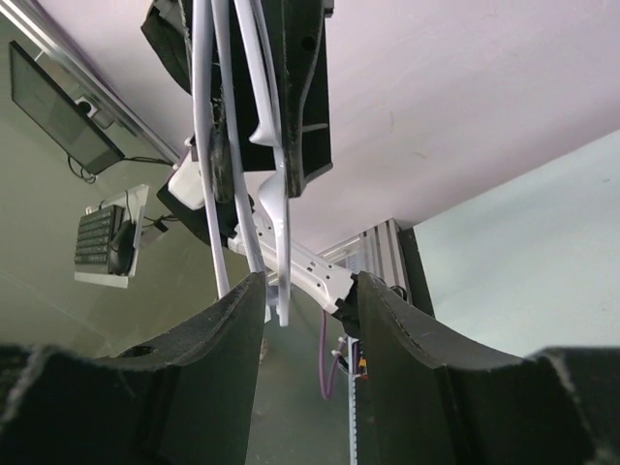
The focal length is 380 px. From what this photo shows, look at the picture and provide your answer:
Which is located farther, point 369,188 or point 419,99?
point 369,188

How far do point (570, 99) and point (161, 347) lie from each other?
0.823m

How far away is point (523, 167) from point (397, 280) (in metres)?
0.350

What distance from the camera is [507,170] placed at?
77.6cm

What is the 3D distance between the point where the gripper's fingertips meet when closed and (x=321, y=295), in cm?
42.2

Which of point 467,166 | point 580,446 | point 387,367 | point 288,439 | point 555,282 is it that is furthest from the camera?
point 467,166

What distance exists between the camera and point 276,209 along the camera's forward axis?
16.3 centimetres

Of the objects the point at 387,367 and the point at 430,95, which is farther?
the point at 430,95

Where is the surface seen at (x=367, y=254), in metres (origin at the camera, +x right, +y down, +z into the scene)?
(0.118, 0.042, 0.844)

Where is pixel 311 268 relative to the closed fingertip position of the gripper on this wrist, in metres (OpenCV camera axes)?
(-0.003, 0.034, 0.425)

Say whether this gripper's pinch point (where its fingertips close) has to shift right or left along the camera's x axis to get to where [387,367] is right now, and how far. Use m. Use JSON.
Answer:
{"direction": "right", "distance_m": 0.018}

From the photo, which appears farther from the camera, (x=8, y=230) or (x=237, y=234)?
(x=8, y=230)

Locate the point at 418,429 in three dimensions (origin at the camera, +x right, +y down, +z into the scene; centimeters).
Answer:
(1.9, 3.4, 6.7)

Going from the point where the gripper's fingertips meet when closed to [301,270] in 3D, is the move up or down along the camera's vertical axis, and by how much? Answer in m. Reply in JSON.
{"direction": "down", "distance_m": 0.037}

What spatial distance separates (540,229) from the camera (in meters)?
0.620

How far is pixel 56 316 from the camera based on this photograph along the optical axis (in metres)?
1.430

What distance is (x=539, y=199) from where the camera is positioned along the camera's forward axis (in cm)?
66.2

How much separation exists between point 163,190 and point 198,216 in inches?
2.35

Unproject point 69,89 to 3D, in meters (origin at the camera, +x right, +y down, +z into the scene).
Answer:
(-0.445, -0.264, 0.680)

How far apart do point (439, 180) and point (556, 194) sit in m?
0.223

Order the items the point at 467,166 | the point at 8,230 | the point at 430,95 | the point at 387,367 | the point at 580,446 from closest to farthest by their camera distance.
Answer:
the point at 580,446, the point at 387,367, the point at 430,95, the point at 467,166, the point at 8,230

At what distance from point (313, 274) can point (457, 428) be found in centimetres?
51.7

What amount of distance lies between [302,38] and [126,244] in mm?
619

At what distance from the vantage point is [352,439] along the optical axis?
57.1 centimetres

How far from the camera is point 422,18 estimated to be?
0.618m

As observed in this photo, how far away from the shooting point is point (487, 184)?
0.799 metres

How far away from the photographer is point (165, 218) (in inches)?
33.70
